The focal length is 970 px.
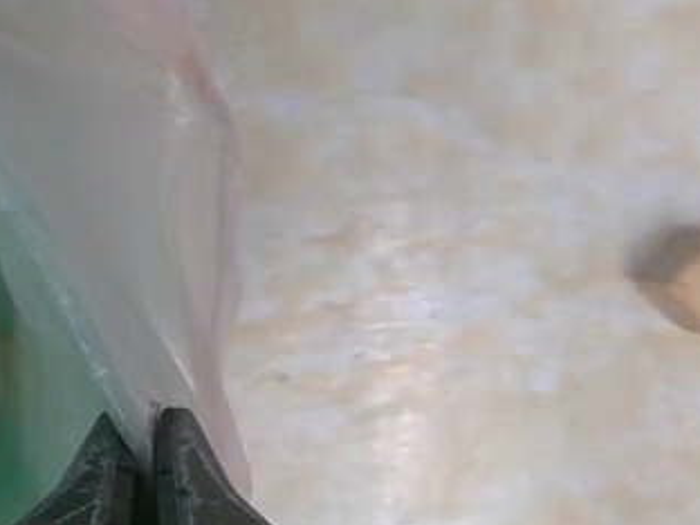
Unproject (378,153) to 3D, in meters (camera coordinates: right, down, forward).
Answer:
(0.010, -0.043, 0.395)

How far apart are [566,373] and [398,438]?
73 millimetres

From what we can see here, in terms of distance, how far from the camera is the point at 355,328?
399 millimetres

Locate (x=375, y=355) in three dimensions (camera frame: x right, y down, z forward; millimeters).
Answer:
(9, 38, 402)

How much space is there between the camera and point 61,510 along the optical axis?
95 millimetres

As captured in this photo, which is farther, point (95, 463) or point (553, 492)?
point (553, 492)

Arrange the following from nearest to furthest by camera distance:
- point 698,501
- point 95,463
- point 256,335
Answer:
point 95,463, point 256,335, point 698,501

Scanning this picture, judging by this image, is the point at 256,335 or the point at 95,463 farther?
the point at 256,335

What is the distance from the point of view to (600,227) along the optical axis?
0.413m

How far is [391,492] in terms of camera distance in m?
0.408

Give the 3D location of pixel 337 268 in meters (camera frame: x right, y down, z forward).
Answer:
(-0.006, 0.002, 0.396)

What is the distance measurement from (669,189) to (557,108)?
0.185ft

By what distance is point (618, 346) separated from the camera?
0.419 meters

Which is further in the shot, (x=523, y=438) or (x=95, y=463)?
(x=523, y=438)

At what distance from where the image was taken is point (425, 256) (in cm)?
40.2

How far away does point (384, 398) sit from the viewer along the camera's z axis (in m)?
0.404

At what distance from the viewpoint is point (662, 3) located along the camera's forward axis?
0.410 m

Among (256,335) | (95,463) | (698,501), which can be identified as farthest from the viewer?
(698,501)

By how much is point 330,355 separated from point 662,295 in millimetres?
130

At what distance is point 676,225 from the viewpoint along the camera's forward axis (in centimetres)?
41.8

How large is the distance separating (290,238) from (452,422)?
0.331 ft

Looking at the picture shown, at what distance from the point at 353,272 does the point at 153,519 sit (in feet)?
0.975

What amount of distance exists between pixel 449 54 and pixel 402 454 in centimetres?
16.2
